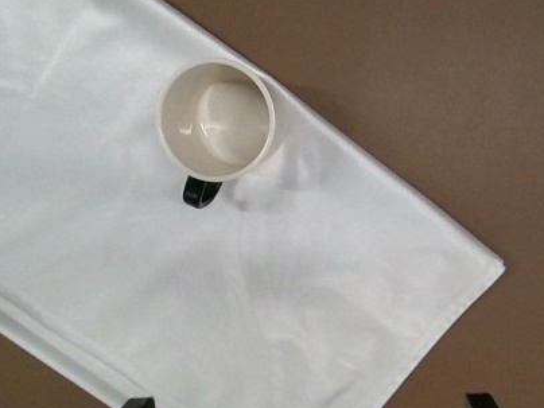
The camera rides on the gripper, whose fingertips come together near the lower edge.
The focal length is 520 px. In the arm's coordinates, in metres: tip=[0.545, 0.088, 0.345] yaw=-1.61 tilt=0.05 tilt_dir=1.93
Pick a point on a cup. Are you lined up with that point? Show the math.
Cup: pixel (216, 109)
Going straight down, the gripper lands at: (346, 228)
Offset right in the image: about -0.119 m
Offset up in the image: about 0.111 m
Image right, in the arm's axes = (cos(yaw), sin(yaw)) = (cos(-1.61), sin(-1.61)) = (-0.039, -0.999)
Image up, in the arm's axes = (-sin(yaw), cos(yaw)) = (0.999, -0.039)
Move = offset right * image right + offset up * image up = -0.119 * (-0.039, -0.999) + 0.111 * (0.999, -0.039) = (0.116, 0.115) m
Goal = tip + move = (0.545, 0.088) + (0.116, 0.115) = (0.661, 0.203) m
Length of the move = sqrt(0.116^2 + 0.115^2) = 0.163 m
Lined up (within 0.02 m)? 0.163 >= 0.02, so no
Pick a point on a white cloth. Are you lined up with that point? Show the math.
White cloth: pixel (269, 311)
Going straight down, the gripper lands at: (346, 228)
Offset right in the image: about -0.075 m
Offset up in the image: about -0.081 m
Image right, in the arm's axes = (cos(yaw), sin(yaw)) = (cos(-1.61), sin(-1.61)) = (-0.039, -0.999)
Image up, in the arm's axes = (-sin(yaw), cos(yaw)) = (0.999, -0.039)
Move = offset right * image right + offset up * image up = -0.075 * (-0.039, -0.999) + (-0.081) * (0.999, -0.039) = (-0.078, 0.078) m
Goal = tip + move = (0.545, 0.088) + (-0.078, 0.078) = (0.467, 0.166) m
Length of the move = sqrt((-0.078)^2 + 0.078^2) = 0.110 m
Lined up (within 0.02 m)? 0.110 >= 0.02, so no
